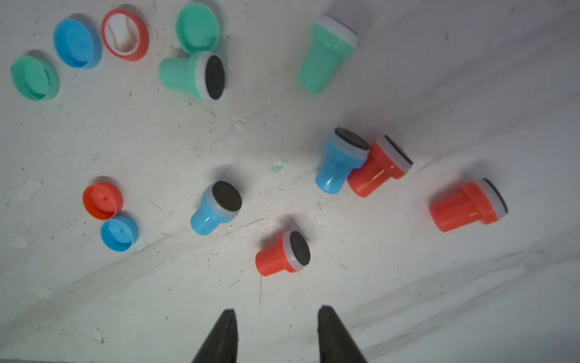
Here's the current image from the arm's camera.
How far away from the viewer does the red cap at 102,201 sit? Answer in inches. approx. 7.2 inches
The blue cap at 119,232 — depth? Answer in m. approx. 0.187 meters
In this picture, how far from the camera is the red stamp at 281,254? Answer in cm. approx. 16.5 centimeters
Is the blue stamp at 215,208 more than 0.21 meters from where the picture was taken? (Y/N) N
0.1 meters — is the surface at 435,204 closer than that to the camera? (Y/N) N
